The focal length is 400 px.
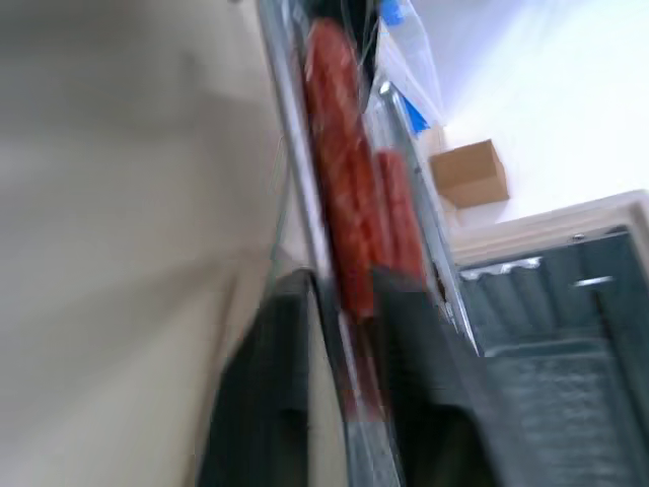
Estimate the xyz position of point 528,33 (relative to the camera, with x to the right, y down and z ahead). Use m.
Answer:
(0.413, -0.413, 0.782)

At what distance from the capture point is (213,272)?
182 millimetres

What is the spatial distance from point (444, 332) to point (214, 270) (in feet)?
0.442

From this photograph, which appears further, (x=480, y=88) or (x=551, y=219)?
(x=480, y=88)

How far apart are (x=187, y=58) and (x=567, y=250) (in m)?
0.261

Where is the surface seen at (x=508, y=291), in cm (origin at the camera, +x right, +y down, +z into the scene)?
(14.9, 3.8, 31.4)

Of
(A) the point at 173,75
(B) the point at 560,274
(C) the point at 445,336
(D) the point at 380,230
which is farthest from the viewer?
(B) the point at 560,274

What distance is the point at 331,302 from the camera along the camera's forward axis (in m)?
0.096

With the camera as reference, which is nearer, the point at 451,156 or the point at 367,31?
the point at 367,31

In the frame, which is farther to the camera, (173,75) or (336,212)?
(173,75)

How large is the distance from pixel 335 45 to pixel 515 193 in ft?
2.309

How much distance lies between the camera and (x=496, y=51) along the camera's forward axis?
0.805 m

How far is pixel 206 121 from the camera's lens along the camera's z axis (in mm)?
211

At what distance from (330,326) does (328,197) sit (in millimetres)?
34

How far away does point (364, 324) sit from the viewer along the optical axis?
3.83 inches

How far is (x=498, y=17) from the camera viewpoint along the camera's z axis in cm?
81.7

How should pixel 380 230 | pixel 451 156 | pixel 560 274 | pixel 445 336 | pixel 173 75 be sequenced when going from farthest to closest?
1. pixel 451 156
2. pixel 560 274
3. pixel 173 75
4. pixel 380 230
5. pixel 445 336

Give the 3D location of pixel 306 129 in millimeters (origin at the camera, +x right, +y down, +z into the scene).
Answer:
(-3, -31, 109)

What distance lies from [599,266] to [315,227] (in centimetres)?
25.2

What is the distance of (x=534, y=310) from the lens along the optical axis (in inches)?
13.29

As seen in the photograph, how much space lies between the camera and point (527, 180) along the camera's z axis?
71.7cm

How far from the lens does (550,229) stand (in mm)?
261
